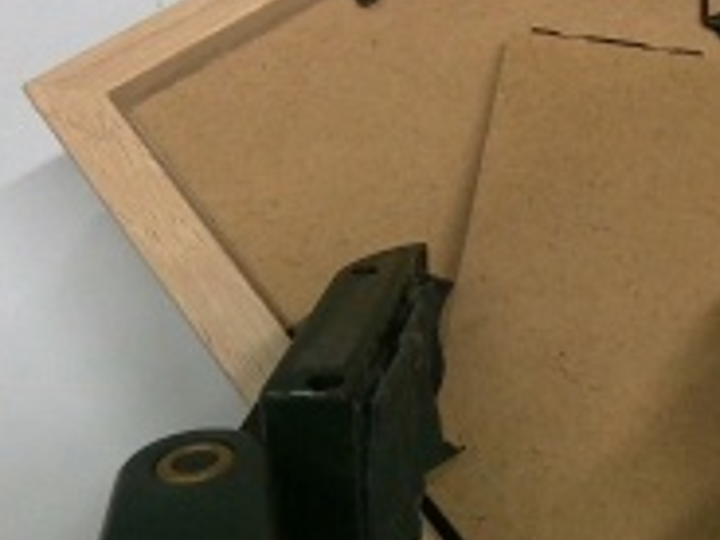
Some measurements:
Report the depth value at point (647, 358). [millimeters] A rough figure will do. approx. 92 millimeters
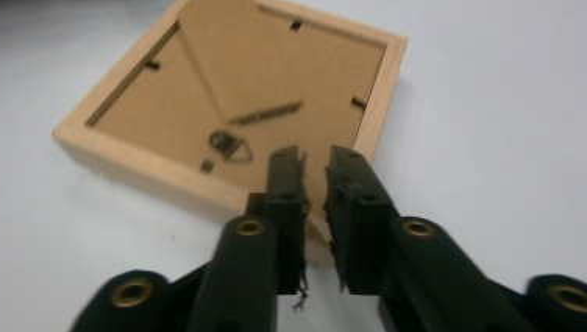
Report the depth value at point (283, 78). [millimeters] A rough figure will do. approx. 143 millimeters
